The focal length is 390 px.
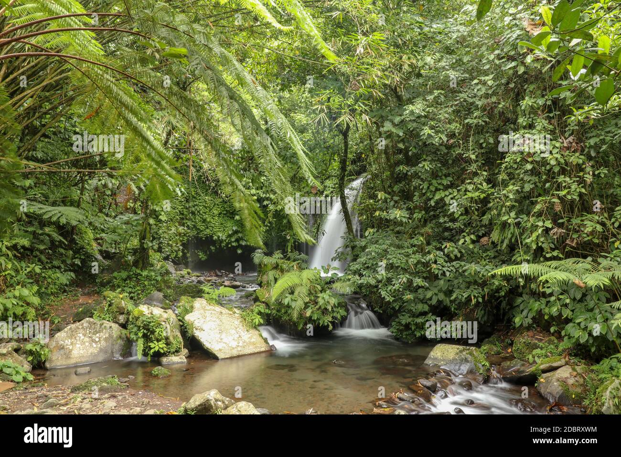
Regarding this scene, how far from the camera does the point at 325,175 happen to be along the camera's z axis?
9953 mm

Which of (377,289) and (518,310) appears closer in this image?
(518,310)

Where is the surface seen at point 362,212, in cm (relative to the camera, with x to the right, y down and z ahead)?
(129, -38, 951)

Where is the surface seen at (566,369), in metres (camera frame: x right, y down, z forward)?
(3.29, 1.82, 4.97)

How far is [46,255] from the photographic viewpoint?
26.9 ft

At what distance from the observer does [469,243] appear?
22.2 ft

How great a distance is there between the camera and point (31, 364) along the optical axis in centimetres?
573

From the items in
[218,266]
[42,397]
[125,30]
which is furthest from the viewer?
[218,266]

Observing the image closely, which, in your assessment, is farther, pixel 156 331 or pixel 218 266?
pixel 218 266

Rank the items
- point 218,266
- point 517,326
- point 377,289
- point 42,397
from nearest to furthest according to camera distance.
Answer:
point 42,397 → point 517,326 → point 377,289 → point 218,266

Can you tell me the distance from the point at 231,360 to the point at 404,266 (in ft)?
11.4

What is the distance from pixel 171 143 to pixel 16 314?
4417 millimetres

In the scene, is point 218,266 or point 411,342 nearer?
point 411,342

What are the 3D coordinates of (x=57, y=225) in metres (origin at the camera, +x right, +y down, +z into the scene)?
(-5.57, -0.07, 8.51)

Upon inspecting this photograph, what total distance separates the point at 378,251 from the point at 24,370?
5829 millimetres

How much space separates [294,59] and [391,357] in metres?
6.24

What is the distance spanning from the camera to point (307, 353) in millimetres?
6965

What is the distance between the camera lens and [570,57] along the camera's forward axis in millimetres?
1232

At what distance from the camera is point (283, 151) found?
360 inches

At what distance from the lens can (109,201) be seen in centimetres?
1012

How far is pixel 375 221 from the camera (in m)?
8.80

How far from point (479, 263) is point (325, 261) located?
5.23 meters

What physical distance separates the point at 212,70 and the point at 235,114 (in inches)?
9.4
